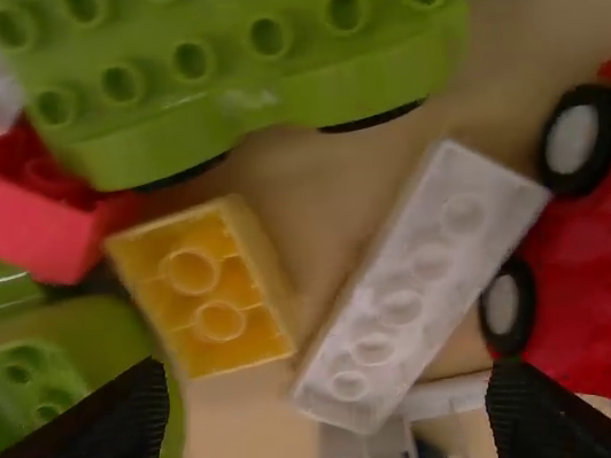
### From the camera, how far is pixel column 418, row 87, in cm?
9.0 centimeters

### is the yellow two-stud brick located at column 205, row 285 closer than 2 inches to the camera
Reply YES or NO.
NO

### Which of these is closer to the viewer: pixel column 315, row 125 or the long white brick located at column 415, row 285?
Pixel column 315, row 125

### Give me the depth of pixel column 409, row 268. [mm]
124 millimeters

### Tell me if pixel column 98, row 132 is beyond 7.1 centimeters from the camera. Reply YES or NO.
YES

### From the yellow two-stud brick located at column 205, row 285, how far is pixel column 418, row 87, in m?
0.071 meters

